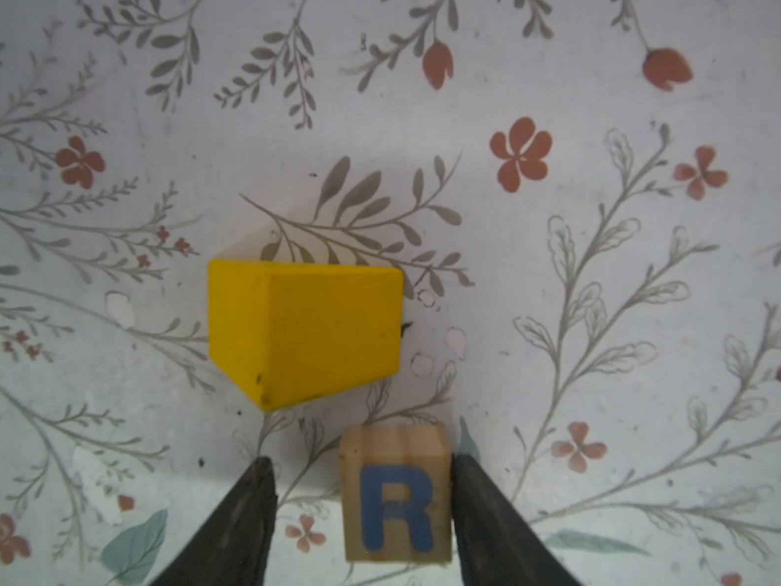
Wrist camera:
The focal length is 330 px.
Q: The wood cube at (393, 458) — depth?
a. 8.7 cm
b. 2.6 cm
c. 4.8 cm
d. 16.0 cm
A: a
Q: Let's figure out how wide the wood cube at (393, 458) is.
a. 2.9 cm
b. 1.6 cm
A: a
